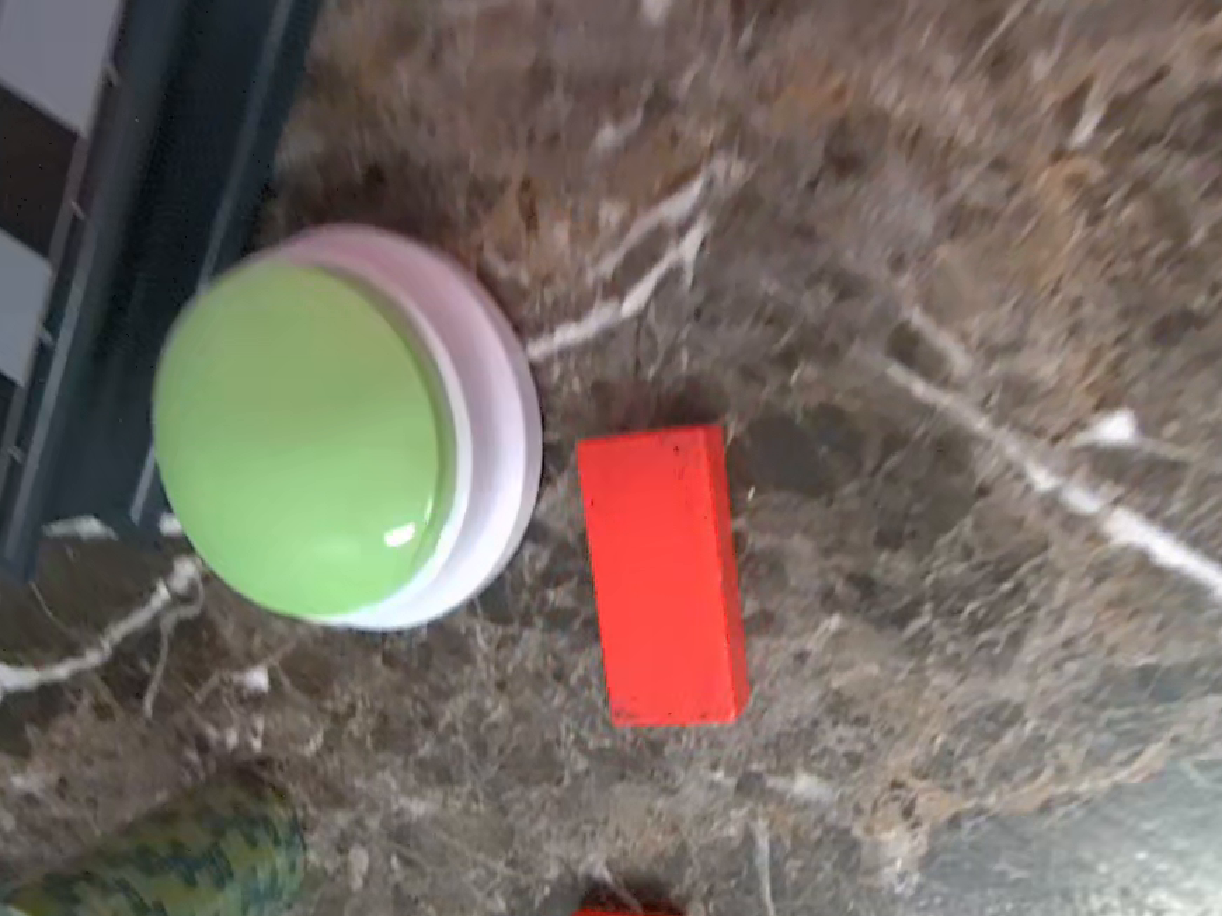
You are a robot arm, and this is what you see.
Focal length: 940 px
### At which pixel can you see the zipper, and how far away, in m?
I can't see the zipper here.

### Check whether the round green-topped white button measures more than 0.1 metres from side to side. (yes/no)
No.

